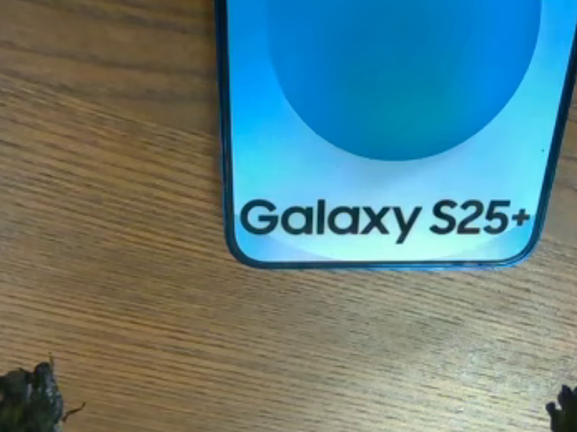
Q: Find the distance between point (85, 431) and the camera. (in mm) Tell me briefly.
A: 158 millimetres.
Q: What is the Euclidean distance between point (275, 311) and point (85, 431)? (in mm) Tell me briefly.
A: Close to 68 millimetres.
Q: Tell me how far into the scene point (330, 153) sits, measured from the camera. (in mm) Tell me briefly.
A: About 119 millimetres from the camera.
